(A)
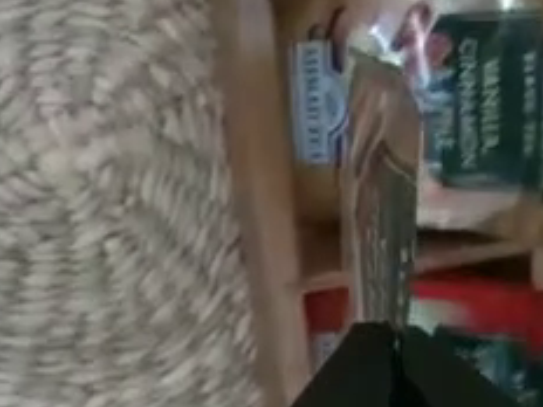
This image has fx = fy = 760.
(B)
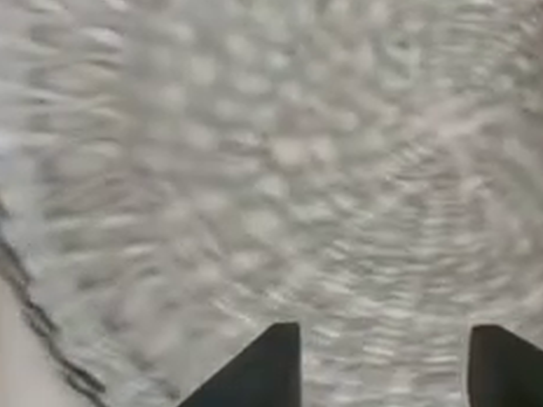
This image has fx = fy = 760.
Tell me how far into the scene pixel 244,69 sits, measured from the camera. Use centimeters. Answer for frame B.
~29.4 cm
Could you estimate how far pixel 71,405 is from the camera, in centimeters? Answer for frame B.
~33.1 cm
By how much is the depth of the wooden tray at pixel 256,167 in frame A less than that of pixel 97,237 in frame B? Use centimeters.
13.1 cm
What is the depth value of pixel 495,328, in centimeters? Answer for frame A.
~18.5 cm
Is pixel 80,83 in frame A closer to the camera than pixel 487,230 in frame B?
yes
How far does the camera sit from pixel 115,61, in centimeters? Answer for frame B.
~29.9 cm
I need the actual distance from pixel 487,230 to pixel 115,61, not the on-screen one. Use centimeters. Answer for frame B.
~16.0 cm
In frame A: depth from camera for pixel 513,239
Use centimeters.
~18.3 cm
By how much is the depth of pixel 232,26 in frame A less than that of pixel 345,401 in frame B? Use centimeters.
13.1 cm
